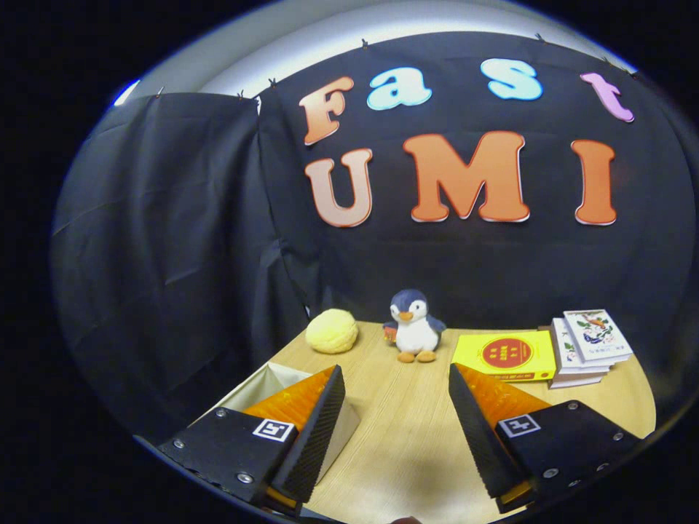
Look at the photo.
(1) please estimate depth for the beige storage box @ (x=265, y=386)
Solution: That's 45.0 cm.
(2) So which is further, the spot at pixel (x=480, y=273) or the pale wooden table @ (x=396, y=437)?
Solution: Farther: the spot at pixel (x=480, y=273)
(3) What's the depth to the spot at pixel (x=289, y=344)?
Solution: Approximately 80.6 cm.
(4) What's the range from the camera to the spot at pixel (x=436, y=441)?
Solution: I'd estimate 32.3 cm.
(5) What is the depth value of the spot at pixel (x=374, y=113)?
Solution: About 68.5 cm.
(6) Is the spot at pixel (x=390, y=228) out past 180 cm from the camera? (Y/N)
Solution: N
